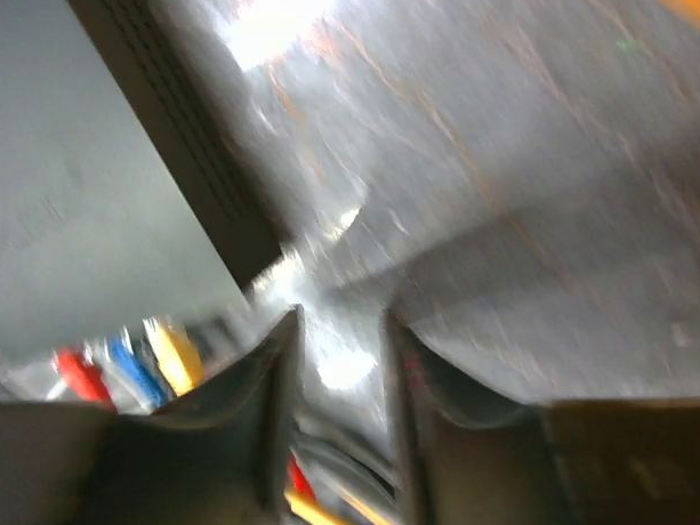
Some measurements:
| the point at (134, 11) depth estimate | 121 millimeters |
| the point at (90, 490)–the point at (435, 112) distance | 107 millimeters |
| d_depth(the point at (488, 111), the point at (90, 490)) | 78 millimeters |
